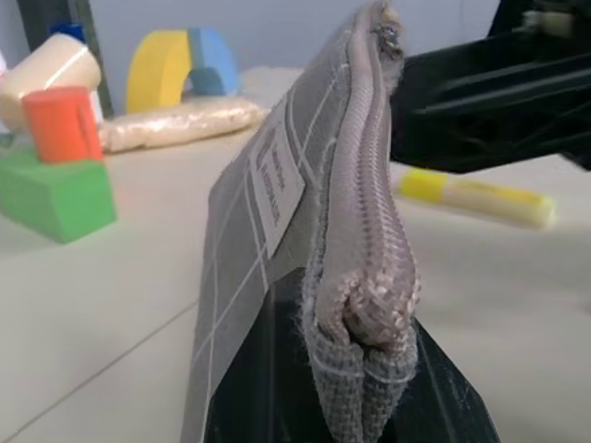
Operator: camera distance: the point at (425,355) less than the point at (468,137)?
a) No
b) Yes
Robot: b) Yes
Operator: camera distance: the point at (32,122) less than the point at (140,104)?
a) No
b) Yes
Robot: b) Yes
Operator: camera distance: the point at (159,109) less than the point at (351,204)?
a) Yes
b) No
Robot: b) No
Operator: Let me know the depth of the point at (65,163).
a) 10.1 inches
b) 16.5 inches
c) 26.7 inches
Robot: b) 16.5 inches
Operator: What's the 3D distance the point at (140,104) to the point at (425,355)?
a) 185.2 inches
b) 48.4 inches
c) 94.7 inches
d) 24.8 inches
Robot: d) 24.8 inches
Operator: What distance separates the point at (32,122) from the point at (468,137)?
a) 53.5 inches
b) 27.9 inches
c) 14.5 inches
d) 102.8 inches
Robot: c) 14.5 inches
